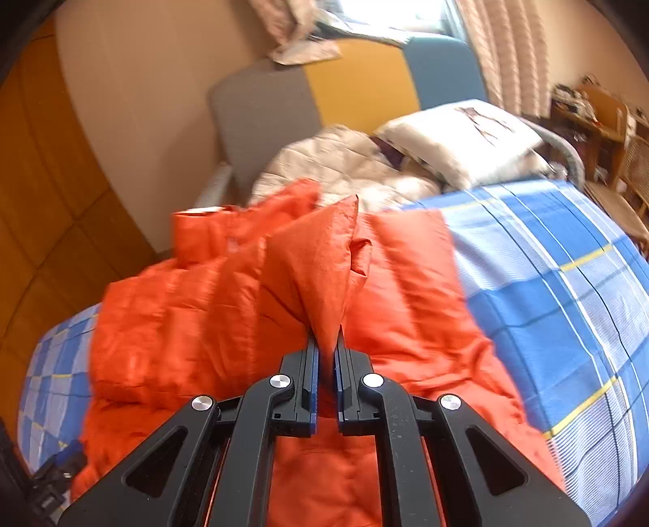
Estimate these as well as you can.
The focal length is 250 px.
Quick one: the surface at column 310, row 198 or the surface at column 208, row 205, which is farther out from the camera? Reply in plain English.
Checking the surface at column 208, row 205 against the surface at column 310, row 198, the farther from the camera turns out to be the surface at column 208, row 205.
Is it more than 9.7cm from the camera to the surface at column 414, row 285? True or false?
true
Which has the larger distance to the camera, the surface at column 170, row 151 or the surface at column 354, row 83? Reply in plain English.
Looking at the surface at column 170, row 151 and the surface at column 354, row 83, the one further back is the surface at column 170, row 151.
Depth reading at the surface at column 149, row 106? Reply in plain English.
The surface at column 149, row 106 appears at a camera distance of 87.0cm.
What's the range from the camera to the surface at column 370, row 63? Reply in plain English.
The camera is separated from the surface at column 370, row 63 by 68.2cm.
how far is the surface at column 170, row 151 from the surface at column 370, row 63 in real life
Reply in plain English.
A string stretched from the surface at column 370, row 63 to the surface at column 170, row 151 would measure 110.0cm.
